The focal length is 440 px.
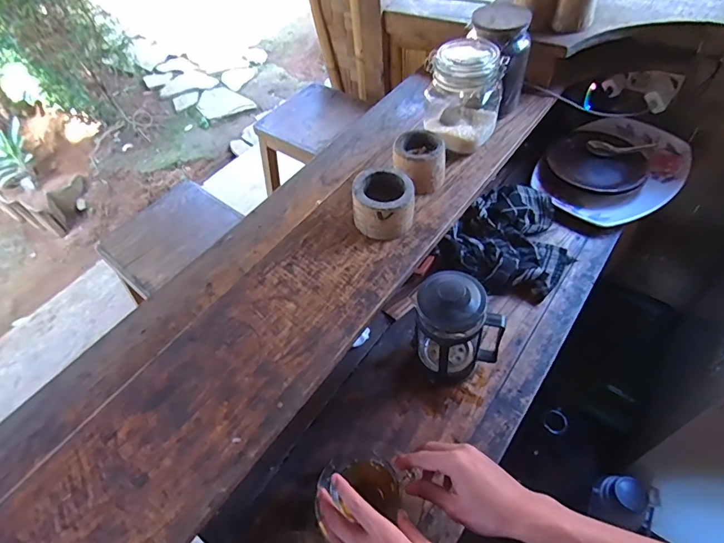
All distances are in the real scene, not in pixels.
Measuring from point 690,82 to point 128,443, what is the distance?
3.831 ft

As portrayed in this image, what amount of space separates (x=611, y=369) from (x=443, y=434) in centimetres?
83.2

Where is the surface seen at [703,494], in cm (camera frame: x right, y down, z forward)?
(78.9, 51.7, 101.7)

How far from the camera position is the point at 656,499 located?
3.546 ft

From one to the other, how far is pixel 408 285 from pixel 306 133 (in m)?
0.746

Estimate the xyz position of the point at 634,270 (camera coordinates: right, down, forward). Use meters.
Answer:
(0.879, -0.005, 1.416)

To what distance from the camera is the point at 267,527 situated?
56.3 centimetres

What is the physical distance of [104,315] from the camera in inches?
74.61

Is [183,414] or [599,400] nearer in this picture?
[183,414]

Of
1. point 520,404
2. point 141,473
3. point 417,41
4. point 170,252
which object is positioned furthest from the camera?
point 417,41

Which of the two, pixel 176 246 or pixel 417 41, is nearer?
pixel 176 246

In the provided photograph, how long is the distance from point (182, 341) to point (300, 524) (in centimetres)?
27.9

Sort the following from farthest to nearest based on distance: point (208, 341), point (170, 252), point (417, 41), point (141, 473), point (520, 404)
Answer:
point (417, 41)
point (170, 252)
point (520, 404)
point (208, 341)
point (141, 473)

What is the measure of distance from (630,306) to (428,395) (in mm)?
1033

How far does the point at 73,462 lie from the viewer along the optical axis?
0.487 m

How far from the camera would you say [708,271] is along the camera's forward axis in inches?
51.08

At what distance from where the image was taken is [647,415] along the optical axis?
1122 mm

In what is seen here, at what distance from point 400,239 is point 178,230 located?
69.9cm

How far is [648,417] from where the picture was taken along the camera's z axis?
111.8 cm

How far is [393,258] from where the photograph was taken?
24.89 inches

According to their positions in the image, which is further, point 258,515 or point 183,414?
point 258,515

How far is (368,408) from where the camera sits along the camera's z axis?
2.121ft

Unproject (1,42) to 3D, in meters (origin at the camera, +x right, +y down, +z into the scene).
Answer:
(-1.748, -1.112, 2.135)
